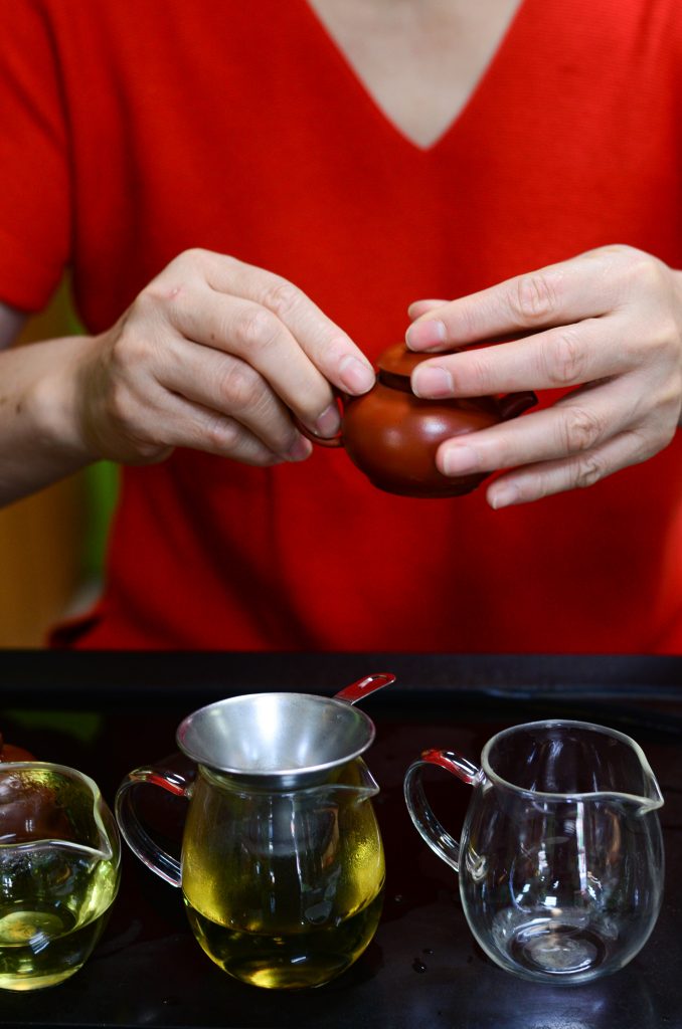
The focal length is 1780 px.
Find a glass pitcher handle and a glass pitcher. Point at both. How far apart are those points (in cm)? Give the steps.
Glass pitcher handle: pixel (423, 806), depth ~ 66.9 cm
Glass pitcher: pixel (274, 837), depth ~ 60.8 cm
Difference in the image plane ~ 5.4 cm
Depth difference = 66.9 - 60.8 = 6.1 cm
Distance = sqrt(difference in the image plane**2 + depth difference**2) = sqrt(5.4**2 + 6.1**2) = 8.1 cm
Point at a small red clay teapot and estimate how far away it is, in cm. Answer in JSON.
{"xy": [413, 429], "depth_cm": 71.6}
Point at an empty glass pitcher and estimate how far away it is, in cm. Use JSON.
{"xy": [553, 848], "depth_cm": 62.1}
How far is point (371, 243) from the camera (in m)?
0.931
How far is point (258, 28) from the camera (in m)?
0.917
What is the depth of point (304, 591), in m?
0.972
